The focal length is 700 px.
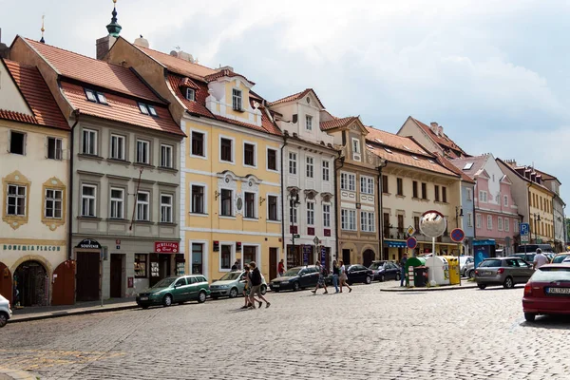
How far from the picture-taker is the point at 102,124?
34375 millimetres

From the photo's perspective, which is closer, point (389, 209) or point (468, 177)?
point (389, 209)

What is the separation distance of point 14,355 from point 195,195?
2543cm

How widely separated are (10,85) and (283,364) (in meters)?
24.8

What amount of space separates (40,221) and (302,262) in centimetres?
1983

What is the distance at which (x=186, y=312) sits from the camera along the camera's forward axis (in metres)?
25.4

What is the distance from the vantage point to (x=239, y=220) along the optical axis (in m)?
42.3

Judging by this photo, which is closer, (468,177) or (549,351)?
(549,351)

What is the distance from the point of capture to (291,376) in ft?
33.5

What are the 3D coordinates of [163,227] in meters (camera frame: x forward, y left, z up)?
(37.19, 6.42, -1.99)

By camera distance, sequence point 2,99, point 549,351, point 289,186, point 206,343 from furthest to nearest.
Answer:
point 289,186 > point 2,99 > point 206,343 > point 549,351

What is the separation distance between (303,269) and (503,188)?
4465 centimetres

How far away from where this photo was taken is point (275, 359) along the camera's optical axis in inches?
471

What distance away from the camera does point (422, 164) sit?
61594 mm

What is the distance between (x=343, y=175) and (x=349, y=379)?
1663 inches

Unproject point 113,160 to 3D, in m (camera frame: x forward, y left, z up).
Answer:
(34.72, 8.49, 1.48)

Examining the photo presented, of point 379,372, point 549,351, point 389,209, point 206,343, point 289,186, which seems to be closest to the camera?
point 379,372

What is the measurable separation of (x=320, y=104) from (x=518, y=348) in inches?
1560

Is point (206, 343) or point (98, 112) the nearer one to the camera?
point (206, 343)

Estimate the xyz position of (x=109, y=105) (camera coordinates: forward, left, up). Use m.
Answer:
(35.75, 8.93, 4.29)

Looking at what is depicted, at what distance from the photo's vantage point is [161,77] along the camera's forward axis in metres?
40.4

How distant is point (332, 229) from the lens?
49812 mm

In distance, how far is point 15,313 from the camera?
1086 inches
